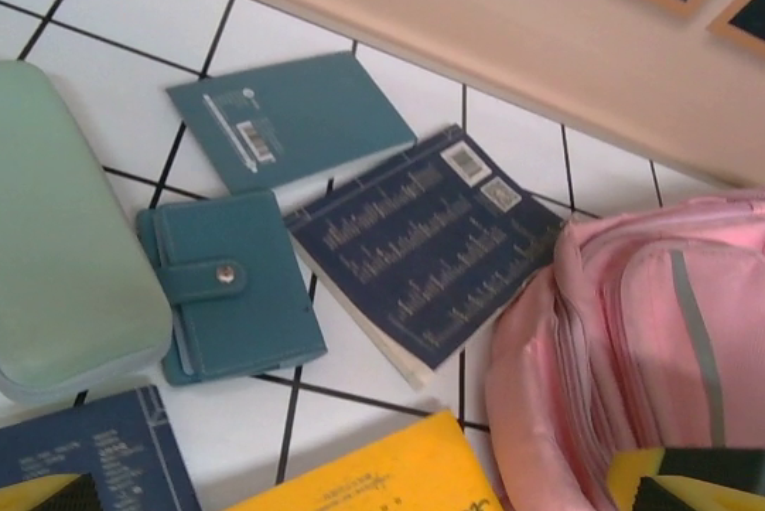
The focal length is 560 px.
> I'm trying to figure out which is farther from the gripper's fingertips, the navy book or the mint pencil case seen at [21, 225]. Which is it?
The navy book
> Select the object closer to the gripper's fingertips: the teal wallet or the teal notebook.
The teal wallet
